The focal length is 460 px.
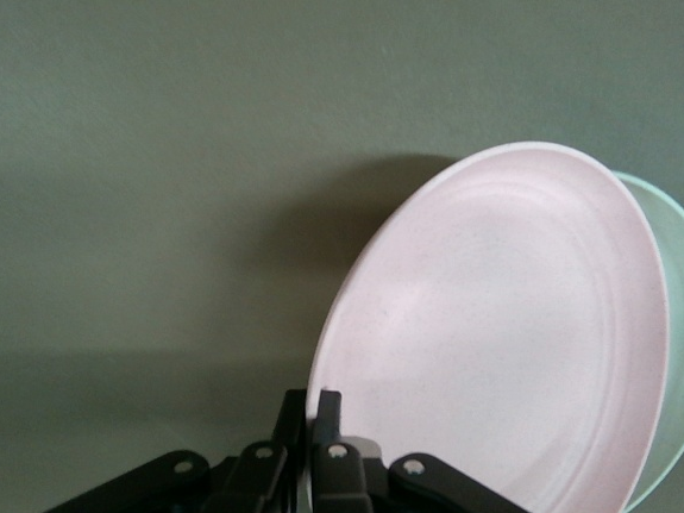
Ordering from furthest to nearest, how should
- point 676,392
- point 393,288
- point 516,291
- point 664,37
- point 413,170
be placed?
point 676,392
point 664,37
point 413,170
point 516,291
point 393,288

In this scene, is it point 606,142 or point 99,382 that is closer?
point 99,382

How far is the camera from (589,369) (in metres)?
0.207

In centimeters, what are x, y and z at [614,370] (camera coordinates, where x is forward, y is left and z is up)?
(20.7, -12.4, -5.2)

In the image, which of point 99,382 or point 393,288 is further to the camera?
point 99,382

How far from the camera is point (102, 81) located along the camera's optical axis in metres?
0.175

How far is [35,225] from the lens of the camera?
178 mm

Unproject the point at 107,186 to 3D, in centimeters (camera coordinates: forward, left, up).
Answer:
(18.2, 9.3, 2.8)

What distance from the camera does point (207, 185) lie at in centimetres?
19.2

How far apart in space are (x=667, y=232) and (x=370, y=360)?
0.595 feet

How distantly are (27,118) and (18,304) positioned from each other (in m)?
0.072

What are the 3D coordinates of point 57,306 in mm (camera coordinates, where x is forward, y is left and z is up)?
(185, 115, -20)

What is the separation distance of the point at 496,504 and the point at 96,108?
7.31 inches

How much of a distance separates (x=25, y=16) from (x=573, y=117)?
0.240 metres

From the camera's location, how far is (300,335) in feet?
0.700

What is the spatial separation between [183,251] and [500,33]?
0.569ft

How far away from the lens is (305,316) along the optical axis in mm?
212

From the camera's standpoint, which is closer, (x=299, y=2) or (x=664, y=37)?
(x=299, y=2)

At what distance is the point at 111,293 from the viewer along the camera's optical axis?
0.189 metres

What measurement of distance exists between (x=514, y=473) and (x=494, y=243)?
0.107 meters

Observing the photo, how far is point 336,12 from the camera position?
193 mm

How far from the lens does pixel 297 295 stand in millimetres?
210

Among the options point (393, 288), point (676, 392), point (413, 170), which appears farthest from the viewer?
point (676, 392)
